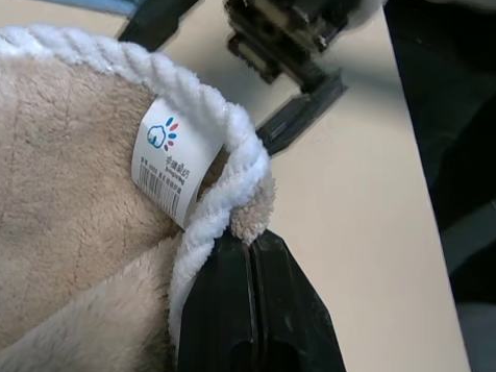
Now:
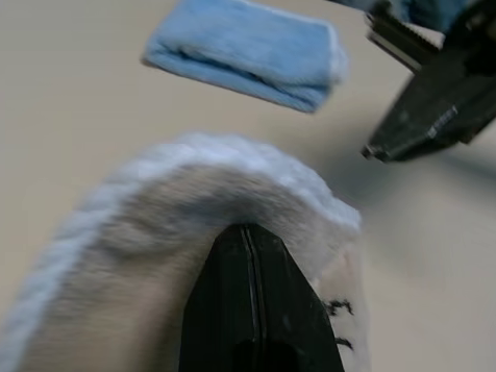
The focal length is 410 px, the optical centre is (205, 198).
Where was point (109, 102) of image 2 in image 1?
out of view
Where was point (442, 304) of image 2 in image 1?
[293, 208]
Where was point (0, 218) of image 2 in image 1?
out of view
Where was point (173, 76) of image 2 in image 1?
[16, 0]
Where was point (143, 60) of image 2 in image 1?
out of view
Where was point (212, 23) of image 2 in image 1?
out of view
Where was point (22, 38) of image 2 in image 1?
out of view
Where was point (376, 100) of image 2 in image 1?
hidden
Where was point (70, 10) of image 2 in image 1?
out of view
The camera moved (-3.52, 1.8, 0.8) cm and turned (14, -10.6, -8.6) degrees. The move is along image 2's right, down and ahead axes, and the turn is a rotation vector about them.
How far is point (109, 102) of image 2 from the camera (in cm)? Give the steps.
Match in image 1: out of view, so can't triangulate
Depth ≈ 29.4 cm
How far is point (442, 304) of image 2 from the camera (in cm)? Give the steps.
Match in image 1: (293, 208)
Lens distortion: small
With the camera's turn undone = (293, 208) rotated by (-14, 10.6, 8.6) degrees = (372, 336)
Shift in x = 372 - 442 = -70 px
Pixels from centre = 372 - 205 = 167 px
Depth = (focal length × move right - pixels from centre × move ahead) / shift = (410 × (-3.52) - 167 × 0.8) / (-70) = (-1443.2 - 133.6) / (-70) = -1576.8 / (-70) = 22.5 cm
